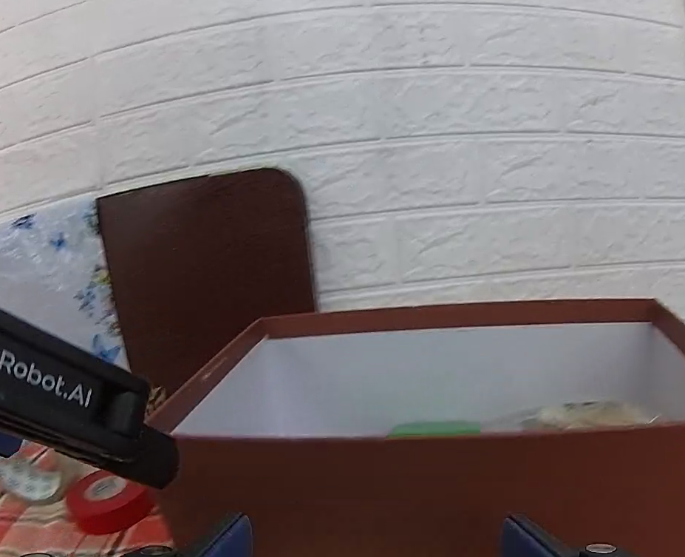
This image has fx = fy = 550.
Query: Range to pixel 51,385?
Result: 99mm.
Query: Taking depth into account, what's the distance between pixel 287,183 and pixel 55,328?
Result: 289mm.
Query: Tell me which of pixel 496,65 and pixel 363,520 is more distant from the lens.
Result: Pixel 496,65.
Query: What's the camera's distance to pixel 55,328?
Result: 534mm.
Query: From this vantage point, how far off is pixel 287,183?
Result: 535mm.
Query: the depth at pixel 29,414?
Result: 94mm.
